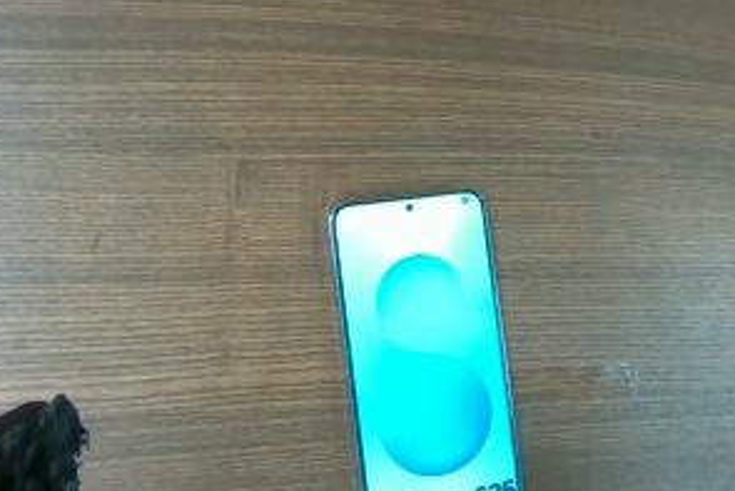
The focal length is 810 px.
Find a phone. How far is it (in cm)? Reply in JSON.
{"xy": [414, 252], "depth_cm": 34.8}
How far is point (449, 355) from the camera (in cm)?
34.8
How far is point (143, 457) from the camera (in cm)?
31.2
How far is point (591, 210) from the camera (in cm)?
38.8
